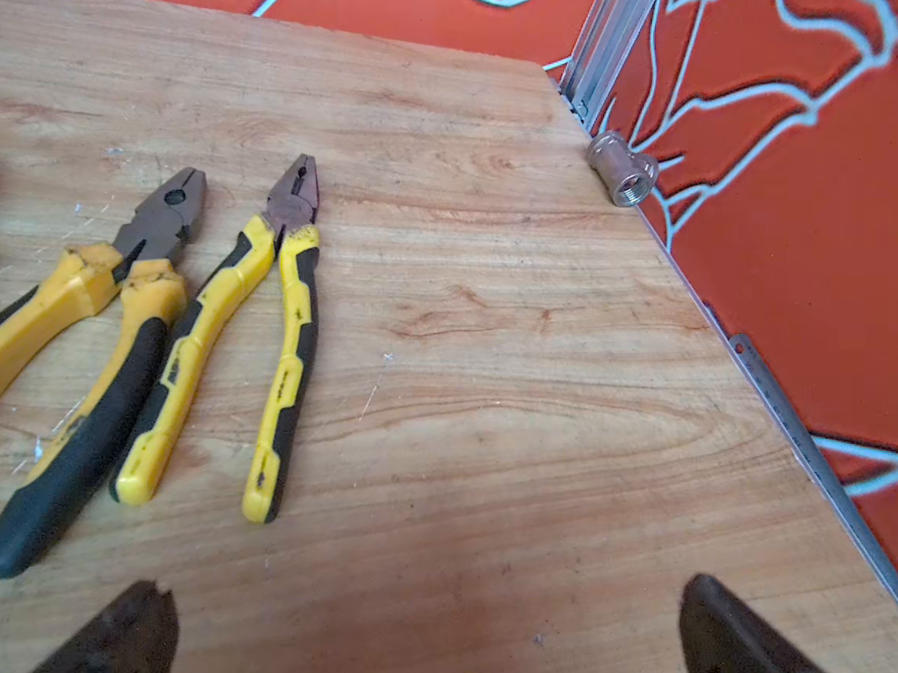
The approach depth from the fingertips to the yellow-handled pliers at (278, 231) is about 0.165 m.
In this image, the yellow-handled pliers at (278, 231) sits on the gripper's left.
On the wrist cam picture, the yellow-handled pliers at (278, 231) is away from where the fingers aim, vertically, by 0.010 m up.
